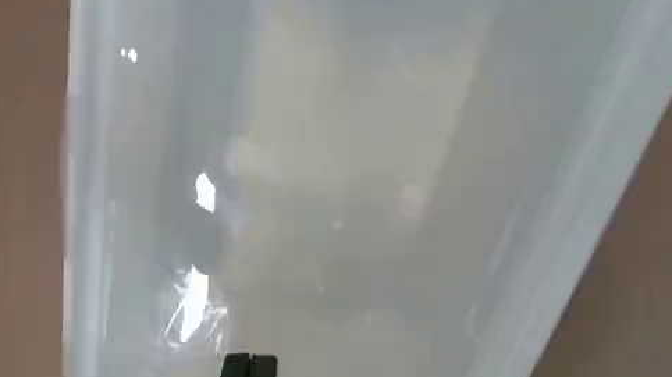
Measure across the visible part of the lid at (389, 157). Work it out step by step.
Physical size: about 29.1 cm
Opposite edges: (69, 147), (635, 166)
Apparent size = sqrt((635 - 69)^2 + (166 - 147)^2) = 566 px
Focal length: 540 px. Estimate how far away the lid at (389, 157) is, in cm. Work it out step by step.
Depth = focal length * physical size / apparent size = 540 * 29.1 / 566 = 27.8 cm
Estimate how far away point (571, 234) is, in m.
0.288
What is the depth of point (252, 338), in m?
0.301
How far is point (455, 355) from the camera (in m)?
0.306
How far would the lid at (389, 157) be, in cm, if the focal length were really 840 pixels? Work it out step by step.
Depth = focal length * physical size / apparent size = 840 * 29.1 / 566 = 43.2 cm
